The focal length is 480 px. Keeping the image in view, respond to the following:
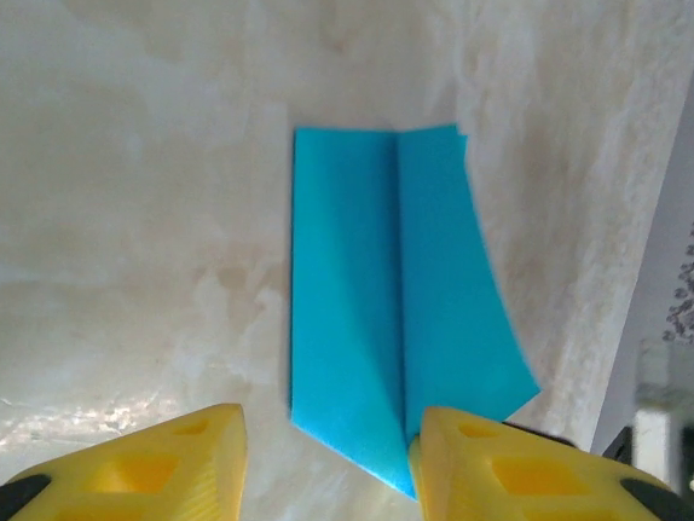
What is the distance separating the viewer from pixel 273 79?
0.13m

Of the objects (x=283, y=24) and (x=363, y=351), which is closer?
(x=283, y=24)

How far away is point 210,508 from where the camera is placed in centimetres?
7.1

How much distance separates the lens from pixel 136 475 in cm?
7.3

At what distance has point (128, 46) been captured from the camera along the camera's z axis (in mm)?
99

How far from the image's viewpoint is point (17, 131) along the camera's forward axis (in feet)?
0.29

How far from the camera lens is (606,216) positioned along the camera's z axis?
434 mm

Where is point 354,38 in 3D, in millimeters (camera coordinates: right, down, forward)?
(2, -70, 149)

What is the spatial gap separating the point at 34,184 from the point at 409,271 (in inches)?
5.33

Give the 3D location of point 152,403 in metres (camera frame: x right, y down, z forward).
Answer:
(-0.051, 0.038, 0.123)

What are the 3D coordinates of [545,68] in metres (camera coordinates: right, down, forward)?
(0.110, -0.107, 0.265)

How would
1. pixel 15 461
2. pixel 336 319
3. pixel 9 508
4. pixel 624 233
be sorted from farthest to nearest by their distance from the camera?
pixel 624 233
pixel 336 319
pixel 15 461
pixel 9 508

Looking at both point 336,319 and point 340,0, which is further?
point 336,319

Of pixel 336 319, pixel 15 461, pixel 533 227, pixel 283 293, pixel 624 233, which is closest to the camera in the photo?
pixel 15 461

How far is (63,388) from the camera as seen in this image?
10.5cm

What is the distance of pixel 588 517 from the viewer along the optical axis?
6.1 centimetres

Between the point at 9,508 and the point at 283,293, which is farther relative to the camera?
the point at 283,293

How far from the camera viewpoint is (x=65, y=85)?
0.09 m

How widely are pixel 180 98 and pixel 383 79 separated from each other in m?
0.08

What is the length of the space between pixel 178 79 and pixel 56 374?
73mm

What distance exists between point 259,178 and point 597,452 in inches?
29.57

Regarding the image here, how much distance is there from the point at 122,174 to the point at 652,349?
18.0 centimetres

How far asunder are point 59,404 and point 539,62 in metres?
0.27
